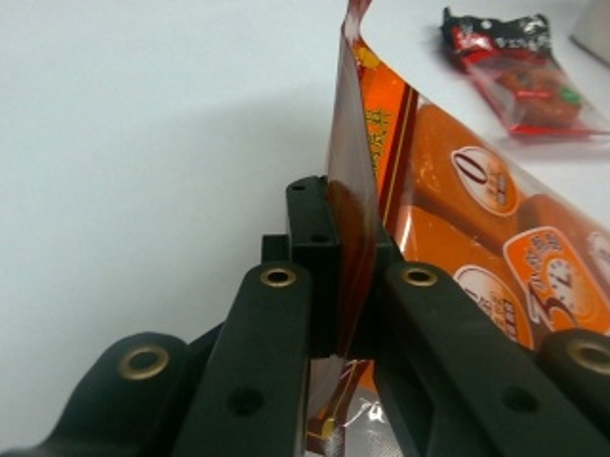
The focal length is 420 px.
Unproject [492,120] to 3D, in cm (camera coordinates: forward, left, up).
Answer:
(30.2, -13.6, 7.8)

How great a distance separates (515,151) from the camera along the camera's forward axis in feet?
0.94

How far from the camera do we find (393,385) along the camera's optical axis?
7.9 cm

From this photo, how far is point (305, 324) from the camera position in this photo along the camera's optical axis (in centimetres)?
6.6

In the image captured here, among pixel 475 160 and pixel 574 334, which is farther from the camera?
pixel 475 160

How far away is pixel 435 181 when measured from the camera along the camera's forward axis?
0.16 metres

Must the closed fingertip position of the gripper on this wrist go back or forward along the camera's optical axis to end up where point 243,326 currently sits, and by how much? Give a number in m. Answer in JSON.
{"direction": "back", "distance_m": 0.043}

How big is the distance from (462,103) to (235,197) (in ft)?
0.64

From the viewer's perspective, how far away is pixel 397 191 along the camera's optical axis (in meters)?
0.15

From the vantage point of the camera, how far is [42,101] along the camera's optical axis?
0.22 m

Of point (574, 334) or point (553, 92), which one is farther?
point (553, 92)

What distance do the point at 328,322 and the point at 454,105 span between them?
26.1 centimetres

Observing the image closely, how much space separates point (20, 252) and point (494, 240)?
0.19m

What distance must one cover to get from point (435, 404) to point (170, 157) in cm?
19.1

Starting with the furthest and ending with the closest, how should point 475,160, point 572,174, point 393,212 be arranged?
1. point 572,174
2. point 475,160
3. point 393,212

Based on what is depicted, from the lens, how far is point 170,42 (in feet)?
0.90

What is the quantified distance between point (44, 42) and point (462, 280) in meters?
0.27

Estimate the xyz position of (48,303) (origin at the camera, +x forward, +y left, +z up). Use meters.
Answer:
(0.158, 0.100, -0.029)

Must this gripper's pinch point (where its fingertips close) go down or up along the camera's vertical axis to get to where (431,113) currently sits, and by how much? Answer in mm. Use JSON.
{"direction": "up", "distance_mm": 45}

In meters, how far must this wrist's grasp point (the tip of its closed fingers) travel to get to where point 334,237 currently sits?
0.02

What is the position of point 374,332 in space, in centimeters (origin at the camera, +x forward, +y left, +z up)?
(8.7, -1.4, -2.2)

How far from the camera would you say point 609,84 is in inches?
14.74

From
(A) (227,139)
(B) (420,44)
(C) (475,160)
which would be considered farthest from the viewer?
(B) (420,44)

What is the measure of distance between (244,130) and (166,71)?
0.223 ft

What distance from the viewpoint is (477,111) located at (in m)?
0.30

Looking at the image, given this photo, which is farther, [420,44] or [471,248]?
[420,44]

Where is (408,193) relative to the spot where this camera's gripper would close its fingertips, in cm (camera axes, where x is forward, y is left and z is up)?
(4.6, -3.6, 0.8)
